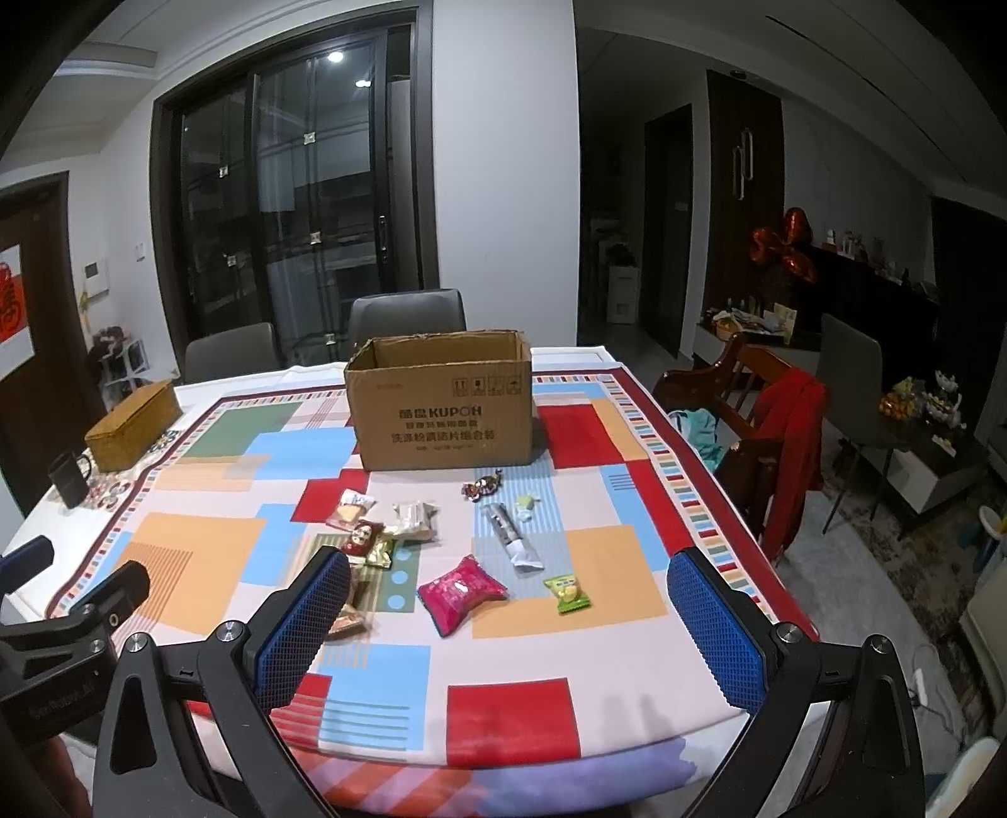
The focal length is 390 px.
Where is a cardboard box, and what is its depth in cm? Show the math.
Location: (432, 401)
Opposite edges: (350, 406), (531, 396)
Size in pixels = √((531 − 350)² + (406 − 396)²) = 181 px
Real size ≈ 22.8 cm
Depth = focal length × real size ÷ size in pixels = 390 × 22.8 ÷ 181 = 49.1 cm
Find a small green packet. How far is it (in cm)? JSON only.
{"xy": [564, 586], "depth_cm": 34.3}
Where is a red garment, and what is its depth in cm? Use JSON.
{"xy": [788, 410], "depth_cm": 63.9}
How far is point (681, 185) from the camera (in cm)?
238.7
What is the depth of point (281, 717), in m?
0.22
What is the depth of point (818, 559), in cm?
113.9
